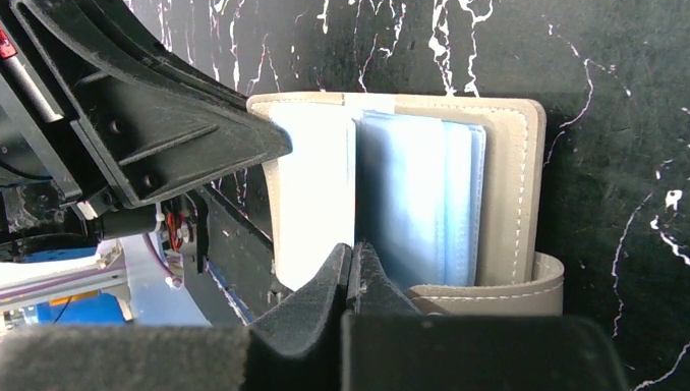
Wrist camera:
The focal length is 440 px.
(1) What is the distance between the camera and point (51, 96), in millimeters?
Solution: 186 millimeters.
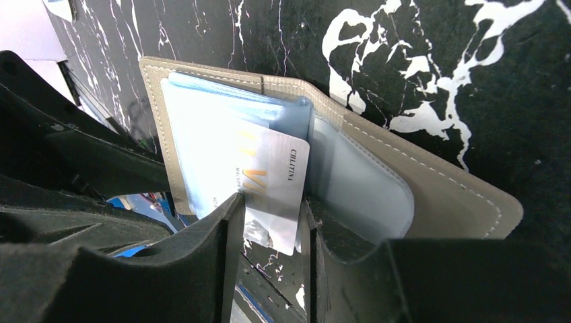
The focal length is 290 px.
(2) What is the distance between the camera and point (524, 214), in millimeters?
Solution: 81 millimeters.
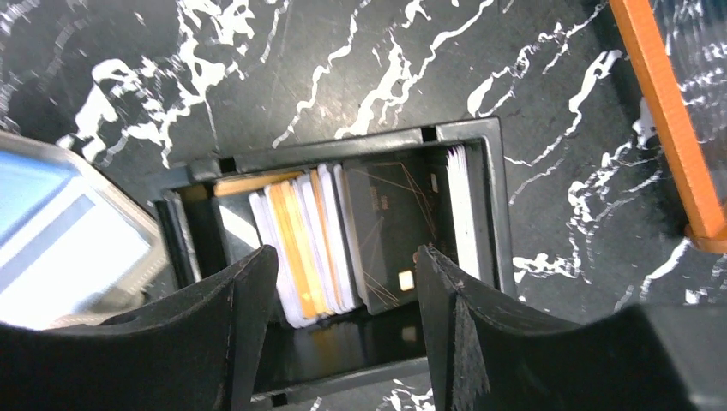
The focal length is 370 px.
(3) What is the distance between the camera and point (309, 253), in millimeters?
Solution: 225 millimeters.
